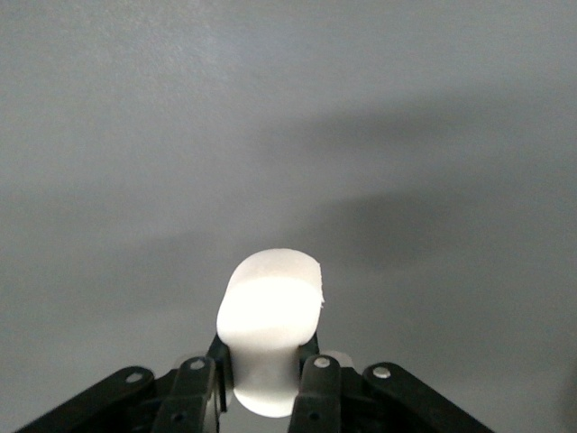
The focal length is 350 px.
[request] Which is at less depth: the bun near (269, 319) or the spot at (161, 210)?
[reply] The bun near (269, 319).
[request] Compute the depth of the spot at (161, 182) in camera coordinates.
[reply] ~0.270 m.
[request] How far is the spot at (30, 124) from me, looking through this camera?
[reply] ~0.254 m.
